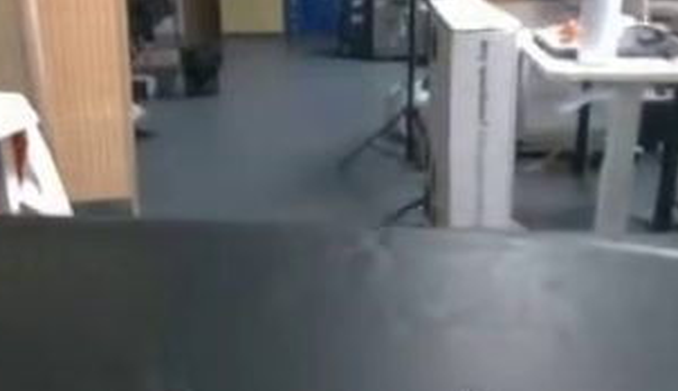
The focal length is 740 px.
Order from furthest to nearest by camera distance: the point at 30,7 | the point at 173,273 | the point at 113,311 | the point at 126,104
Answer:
the point at 126,104 → the point at 30,7 → the point at 173,273 → the point at 113,311

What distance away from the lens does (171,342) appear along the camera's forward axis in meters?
0.470

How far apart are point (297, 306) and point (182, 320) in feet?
0.262

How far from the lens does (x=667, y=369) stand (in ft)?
1.443

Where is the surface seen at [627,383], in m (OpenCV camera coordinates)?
(0.164, 0.107, 0.425)

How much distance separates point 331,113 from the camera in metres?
4.557

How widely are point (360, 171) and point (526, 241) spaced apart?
287.7 centimetres

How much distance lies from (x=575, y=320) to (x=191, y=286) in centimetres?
27.3

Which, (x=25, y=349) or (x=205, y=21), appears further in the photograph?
(x=205, y=21)

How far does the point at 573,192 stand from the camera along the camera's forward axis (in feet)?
10.245

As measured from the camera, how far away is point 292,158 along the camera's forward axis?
3700mm

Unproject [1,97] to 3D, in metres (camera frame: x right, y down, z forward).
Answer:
(-0.592, -0.171, 1.268)

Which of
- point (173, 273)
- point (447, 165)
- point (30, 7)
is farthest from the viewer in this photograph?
point (30, 7)

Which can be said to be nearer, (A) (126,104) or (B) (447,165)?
(B) (447,165)

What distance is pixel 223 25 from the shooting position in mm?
7515

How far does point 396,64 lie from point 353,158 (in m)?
2.711

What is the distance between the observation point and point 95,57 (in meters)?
2.611

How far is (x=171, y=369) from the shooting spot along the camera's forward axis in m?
0.442

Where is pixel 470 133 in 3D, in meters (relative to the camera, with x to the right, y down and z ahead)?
(0.227, -0.106, 1.314)

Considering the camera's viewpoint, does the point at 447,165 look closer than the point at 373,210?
Yes

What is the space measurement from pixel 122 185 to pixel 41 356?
2460 millimetres

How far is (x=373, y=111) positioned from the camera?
460.4cm

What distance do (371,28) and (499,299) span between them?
615.2cm
